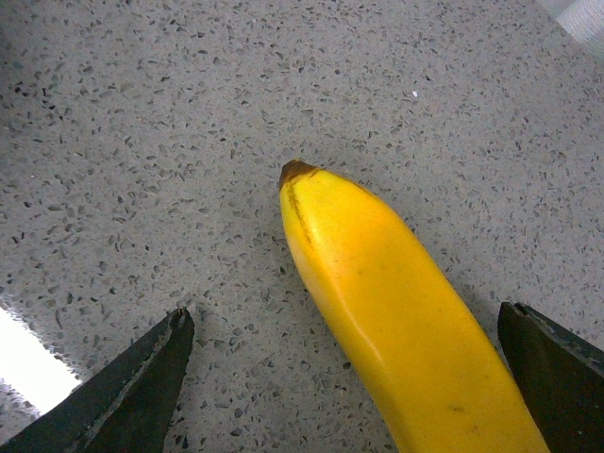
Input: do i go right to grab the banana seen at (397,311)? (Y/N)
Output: Y
